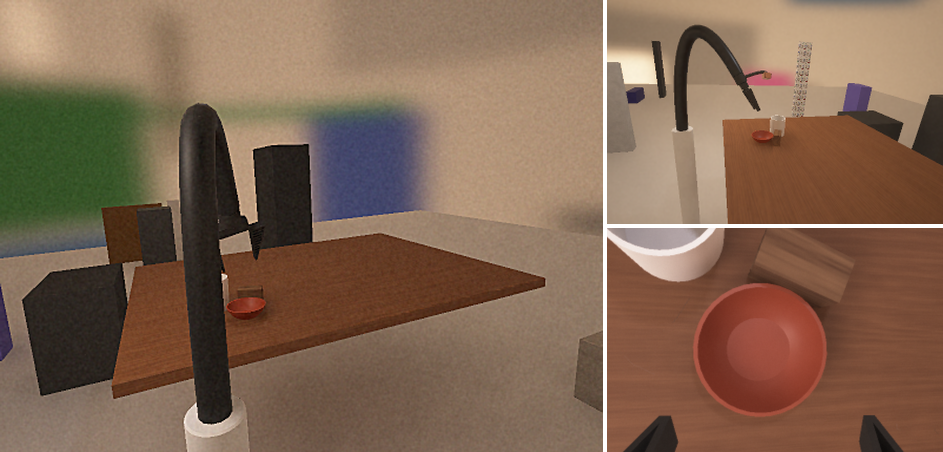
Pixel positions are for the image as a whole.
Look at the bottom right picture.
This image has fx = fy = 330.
Euclidean distance to the block from fingertips = 134 mm
